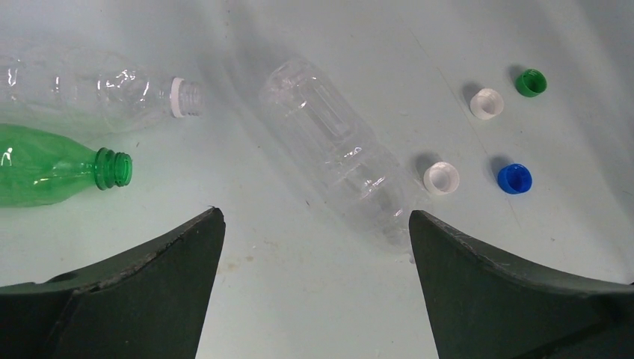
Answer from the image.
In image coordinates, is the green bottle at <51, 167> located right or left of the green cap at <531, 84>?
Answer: left
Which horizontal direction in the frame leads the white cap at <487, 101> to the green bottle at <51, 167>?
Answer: left
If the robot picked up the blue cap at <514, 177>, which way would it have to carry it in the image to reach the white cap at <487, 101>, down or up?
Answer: up
